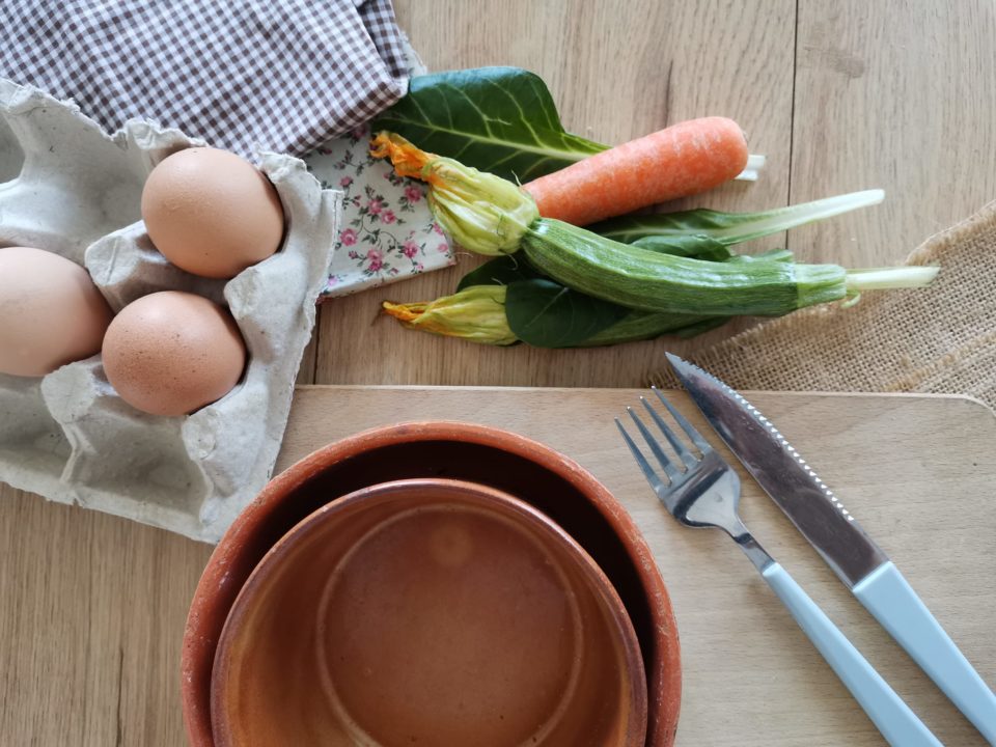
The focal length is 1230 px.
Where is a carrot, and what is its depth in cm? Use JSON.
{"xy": [644, 171], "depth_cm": 48.0}
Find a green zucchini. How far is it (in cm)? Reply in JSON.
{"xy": [678, 277], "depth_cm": 46.4}
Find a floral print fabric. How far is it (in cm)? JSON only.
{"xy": [376, 218], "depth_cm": 48.9}
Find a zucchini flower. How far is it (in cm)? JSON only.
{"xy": [464, 197], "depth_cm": 47.2}
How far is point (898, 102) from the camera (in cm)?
49.4
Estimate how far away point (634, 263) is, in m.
0.466
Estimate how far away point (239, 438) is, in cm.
43.7
